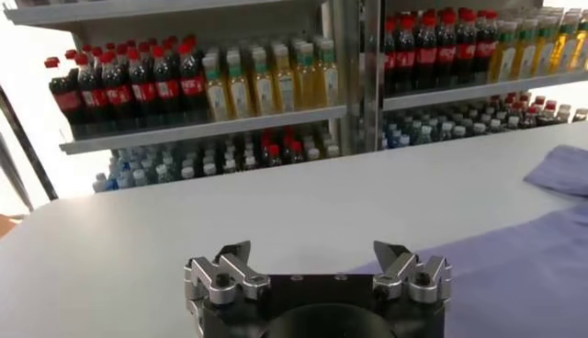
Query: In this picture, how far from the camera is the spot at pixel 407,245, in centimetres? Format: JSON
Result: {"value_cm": 30.5}
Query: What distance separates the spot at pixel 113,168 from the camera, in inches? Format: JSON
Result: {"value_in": 43.5}
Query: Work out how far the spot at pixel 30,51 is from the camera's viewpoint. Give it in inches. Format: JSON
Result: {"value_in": 48.5}
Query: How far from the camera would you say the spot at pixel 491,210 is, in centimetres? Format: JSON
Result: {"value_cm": 34.2}
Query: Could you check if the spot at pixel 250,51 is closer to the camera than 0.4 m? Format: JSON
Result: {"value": false}
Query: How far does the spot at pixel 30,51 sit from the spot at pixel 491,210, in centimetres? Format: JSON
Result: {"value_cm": 167.9}
